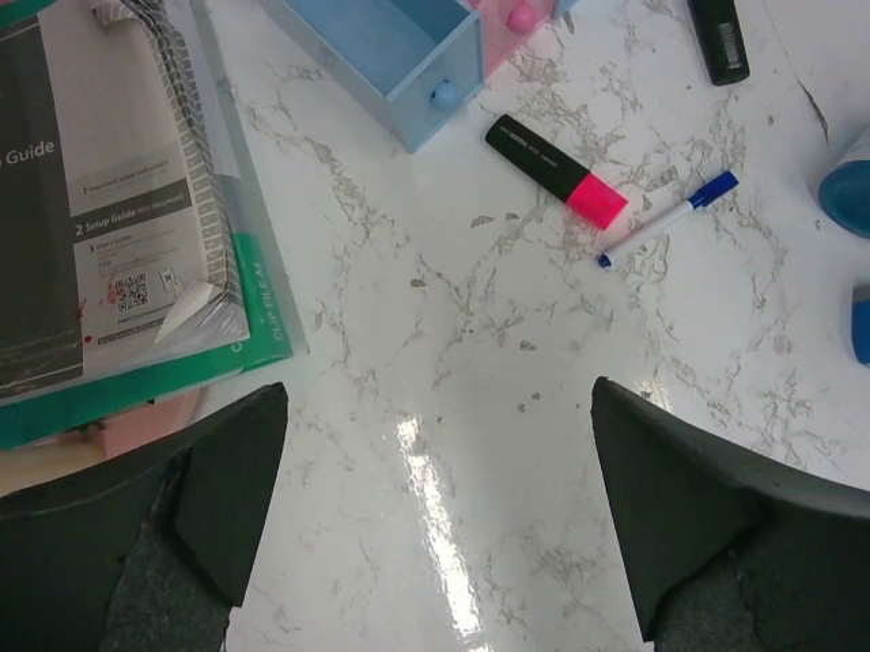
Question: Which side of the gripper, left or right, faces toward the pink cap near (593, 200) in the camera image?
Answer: right

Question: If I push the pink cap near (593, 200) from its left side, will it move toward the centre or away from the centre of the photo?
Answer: away from the centre

